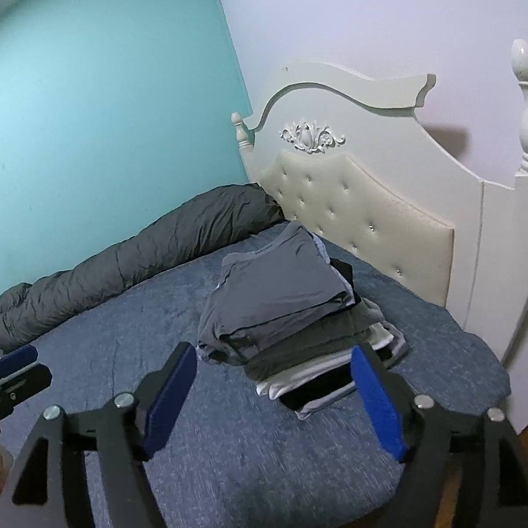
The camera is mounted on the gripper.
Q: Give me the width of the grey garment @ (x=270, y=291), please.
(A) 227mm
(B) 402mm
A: A
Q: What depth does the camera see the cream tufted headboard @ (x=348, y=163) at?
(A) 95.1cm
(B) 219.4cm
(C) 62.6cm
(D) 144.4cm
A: C
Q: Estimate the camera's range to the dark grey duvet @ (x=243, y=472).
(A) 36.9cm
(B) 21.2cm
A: A
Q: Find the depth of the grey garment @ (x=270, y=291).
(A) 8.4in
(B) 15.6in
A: B
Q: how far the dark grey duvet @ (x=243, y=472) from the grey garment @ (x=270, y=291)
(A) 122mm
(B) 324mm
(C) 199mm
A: B
